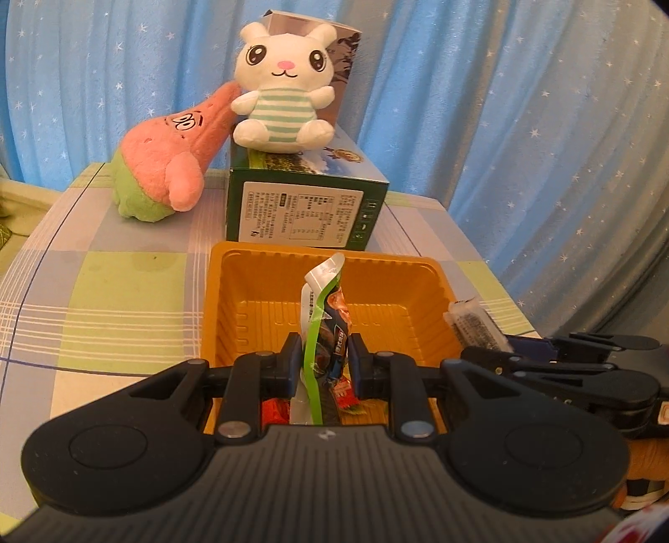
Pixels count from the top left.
### The point at (204, 213) or the point at (557, 254), which one's closer? Answer in JSON.
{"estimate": "point at (204, 213)"}

### Out of the green-edged foil snack pouch at pixel (324, 318) and the point at (307, 51), which is closer in? Answer in JSON.
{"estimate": "green-edged foil snack pouch at pixel (324, 318)"}

### Is the point at (177, 282) more than 840 mm from where the picture was taken? Answer in JSON.
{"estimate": false}

### Guess how far the point at (496, 254) is from the lens. Answer in mm. Answer in JSON.
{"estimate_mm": 826}

### Report the depth value at the point at (497, 234). Answer in mm. Answer in JSON.
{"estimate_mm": 790}

### Tell me how far it is between the green-edged foil snack pouch at pixel (324, 318) and the point at (305, 407). Answer in mm. Answer in JSON.
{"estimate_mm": 42}

### what is distance of the point at (305, 407) to the camera
Answer in mm. Answer in JSON.
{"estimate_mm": 131}

